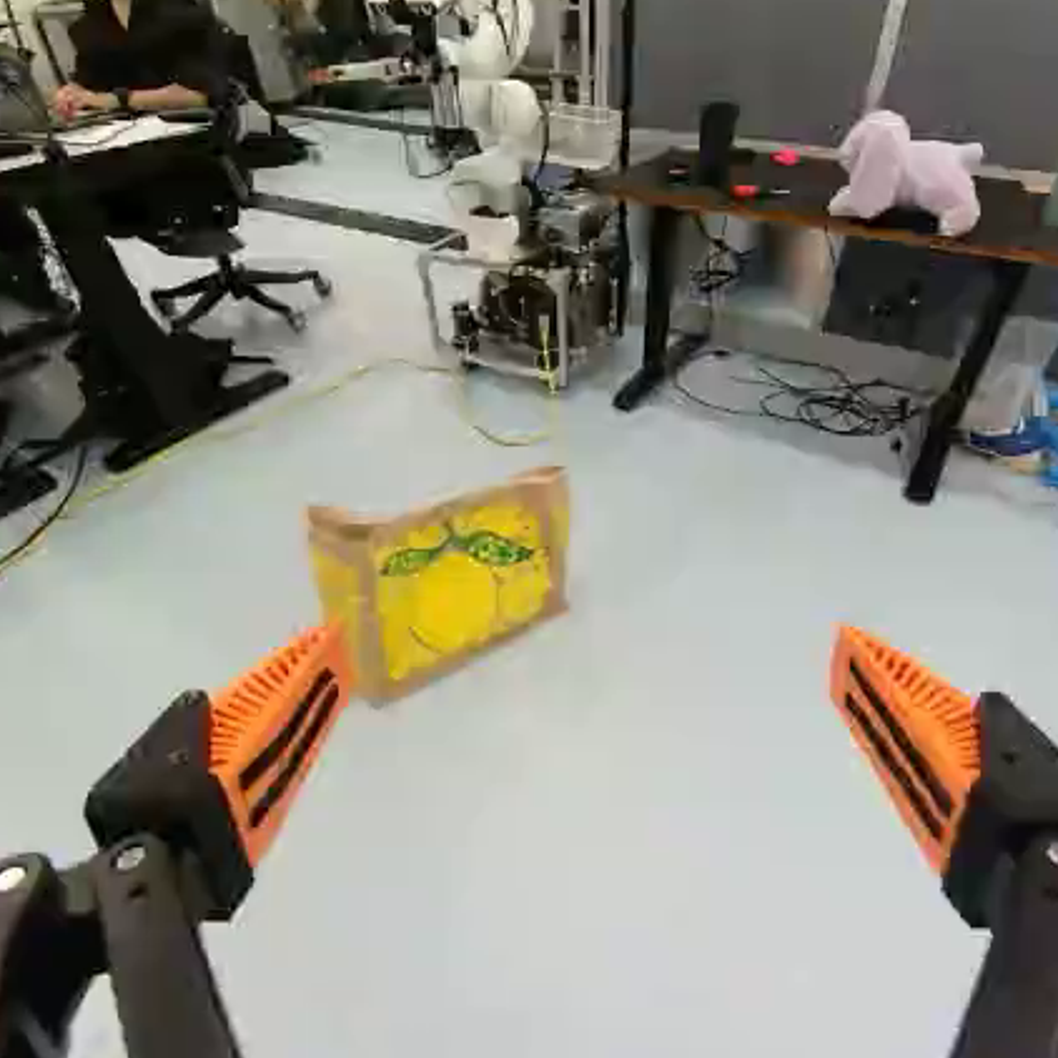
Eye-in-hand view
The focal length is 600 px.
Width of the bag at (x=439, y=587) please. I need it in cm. 45.5
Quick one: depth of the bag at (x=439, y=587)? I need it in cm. 113.6
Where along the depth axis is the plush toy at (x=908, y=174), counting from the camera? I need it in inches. 47.8
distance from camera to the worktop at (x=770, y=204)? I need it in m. 1.367
